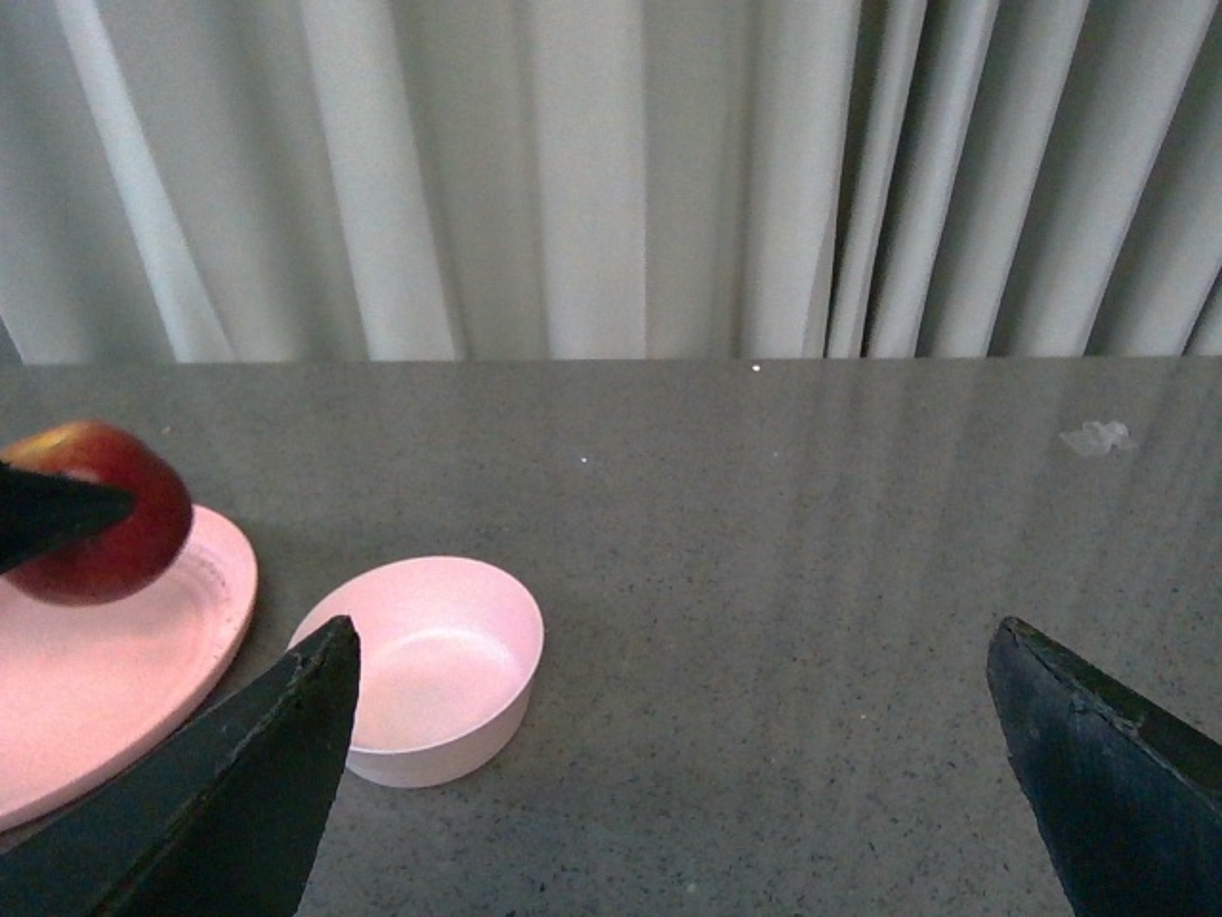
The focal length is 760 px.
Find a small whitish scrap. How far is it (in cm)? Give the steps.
Location: (1096, 438)
Edge pixels: (1062, 438), (1131, 438)
Span in pixels = 1131 − 1062 = 69 px
True span ≈ 5.5 cm
Distance = focal length × true span / span in pixels = 760 × 5.5 / 69 = 60.6 cm
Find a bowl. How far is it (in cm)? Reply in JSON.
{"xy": [447, 625], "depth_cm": 41.9}
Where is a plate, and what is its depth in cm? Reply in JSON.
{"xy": [104, 679], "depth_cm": 39.7}
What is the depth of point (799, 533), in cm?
49.7
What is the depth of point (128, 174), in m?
0.61
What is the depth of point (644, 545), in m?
0.49
